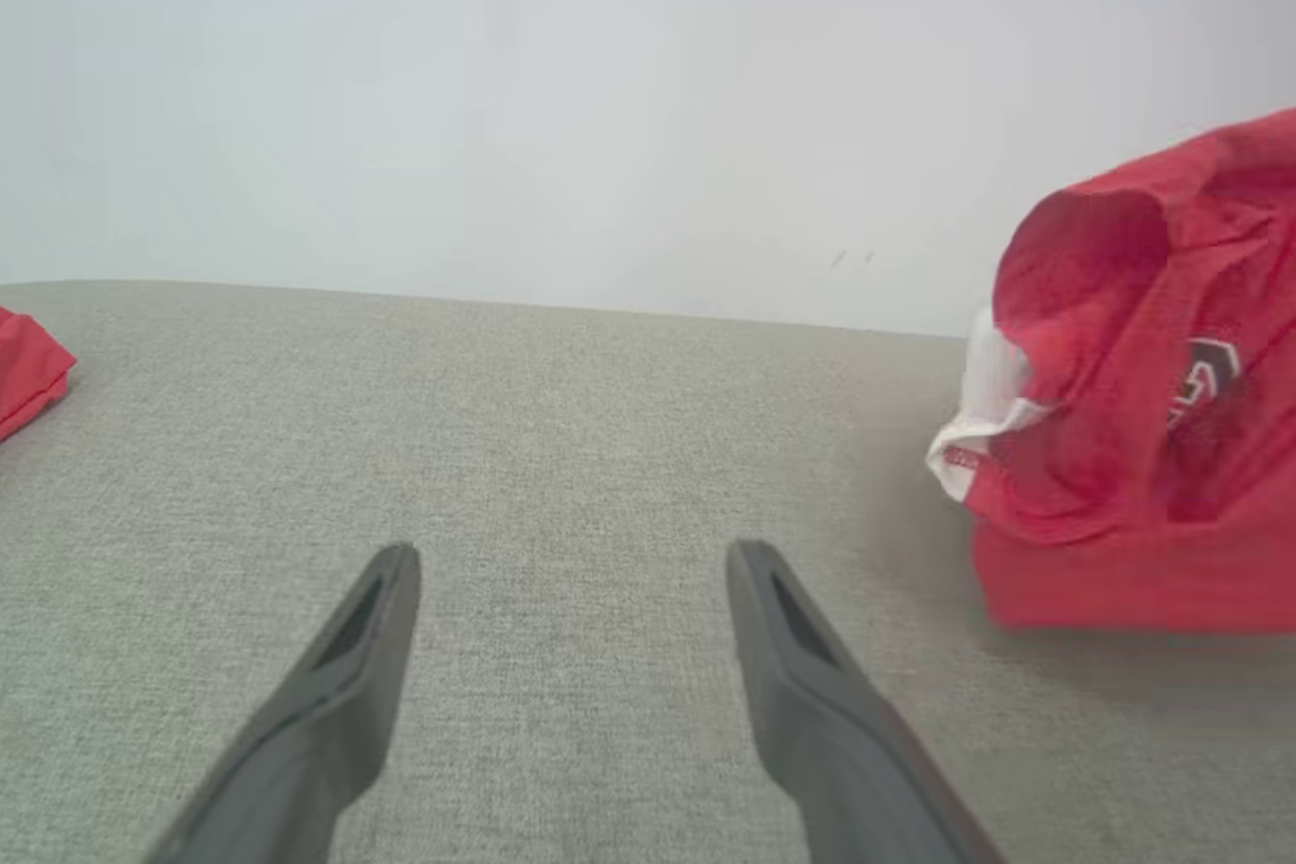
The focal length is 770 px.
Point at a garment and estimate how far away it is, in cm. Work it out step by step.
Pixel: (1251, 450)
Edges: (1248, 123), (1248, 629)
Apparent span = 629 − 123 = 506 px
Real span ≈ 13.1 cm
Depth = focal length × real span ÷ apparent span = 770 × 13.1 ÷ 506 = 19.9 cm
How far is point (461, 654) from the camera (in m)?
0.215
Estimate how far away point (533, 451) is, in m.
0.295
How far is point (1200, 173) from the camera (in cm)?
18.8
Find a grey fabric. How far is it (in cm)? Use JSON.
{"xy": [1273, 806], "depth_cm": 20.1}
